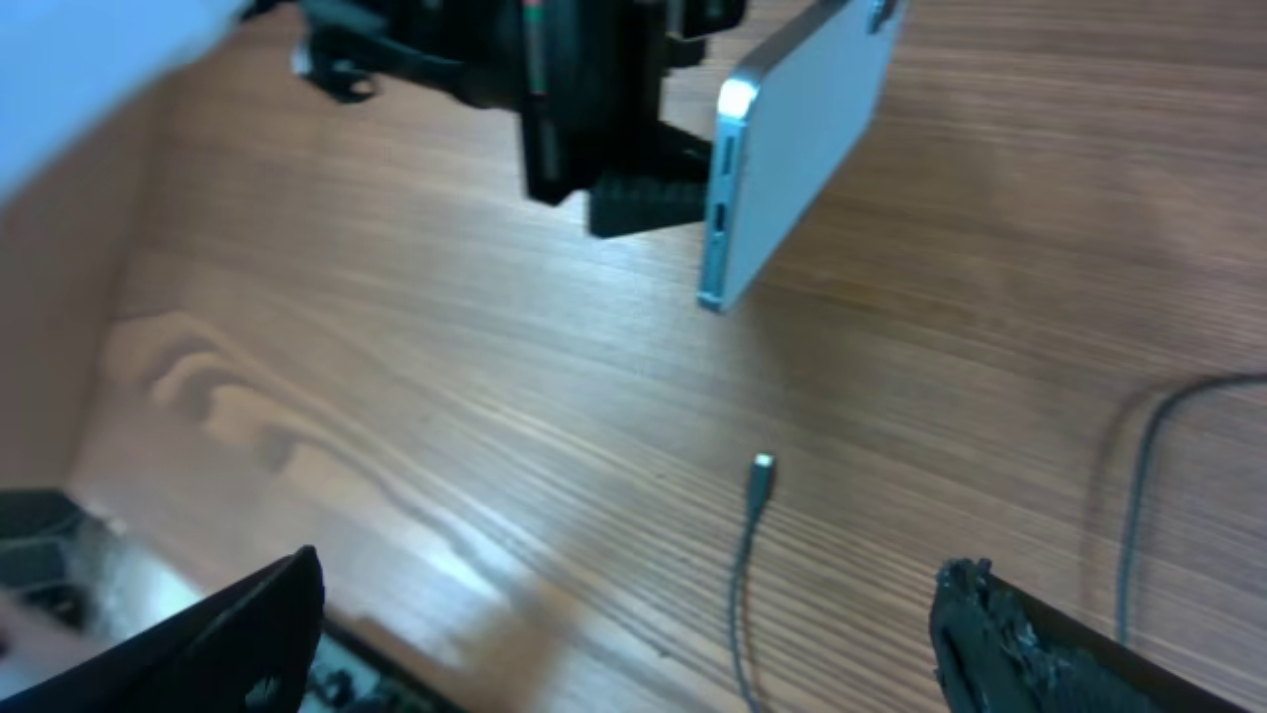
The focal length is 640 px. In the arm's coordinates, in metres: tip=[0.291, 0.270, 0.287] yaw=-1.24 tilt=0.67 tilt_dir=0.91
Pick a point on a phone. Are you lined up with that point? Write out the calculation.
Phone: at (798, 98)
Spot straight below the gripper: (837, 472)
Offset right in the picture ≈ 0.016 m (measured in the arm's xy plane; from this camera angle, the point appears left of the landing spot)
Offset up in the picture ≈ 0.111 m
Picture right, in the arm's axes = (cos(yaw), sin(yaw)) = (cos(-1.24), sin(-1.24)) = (0.325, -0.946)
Picture up, in the arm's axes = (-sin(yaw), cos(yaw)) = (0.946, 0.325)
Move = offset right × picture right + offset up × picture up = 0.016 × (0.325, -0.946) + 0.111 × (0.946, 0.325) = (0.110, 0.021) m
New position = tip + move = (0.291, 0.270) + (0.110, 0.021) = (0.401, 0.291) m
Length of the move = √(0.110² + 0.021²) = 0.112 m
Lined up (within 0.02 m)? 0.112 ≥ 0.02, so no
